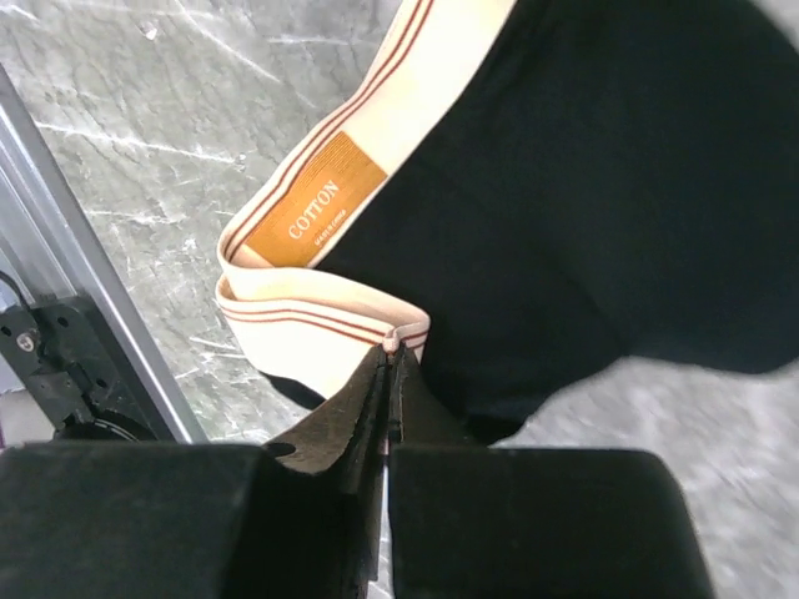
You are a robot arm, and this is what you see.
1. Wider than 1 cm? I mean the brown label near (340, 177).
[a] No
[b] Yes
[b]
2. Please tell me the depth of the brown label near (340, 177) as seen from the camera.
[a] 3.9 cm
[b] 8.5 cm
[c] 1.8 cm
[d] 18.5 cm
[d]
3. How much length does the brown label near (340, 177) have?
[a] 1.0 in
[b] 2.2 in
[b]
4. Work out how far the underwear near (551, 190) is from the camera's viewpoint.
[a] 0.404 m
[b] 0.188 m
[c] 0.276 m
[b]
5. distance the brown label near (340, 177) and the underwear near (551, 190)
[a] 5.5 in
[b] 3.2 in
[b]
